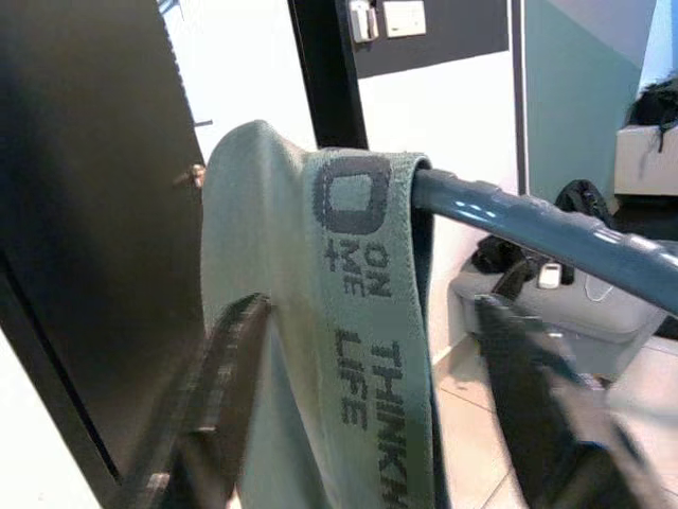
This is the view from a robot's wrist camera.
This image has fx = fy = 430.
Say whether pixel (560, 471) is located less than 1 inch from the camera that shot this. Write 1 for yes and 0 for no.
0

Say whether pixel (507, 451) is located less than 7 inches from the camera that shot this. Write 1 for yes and 0 for no.
1

Say whether the printed waistband seen at (371, 318) is located less than 8.3 inches from the camera that shot this. Write 1 for yes and 0 for no.
1

Say whether pixel (211, 476) is located less than 2 inches from the camera that shot this. Write 1 for yes and 0 for no.
0

Say whether pixel (55, 460) is located less than 14 inches from the camera that shot this. Write 1 for yes and 0 for no.
0

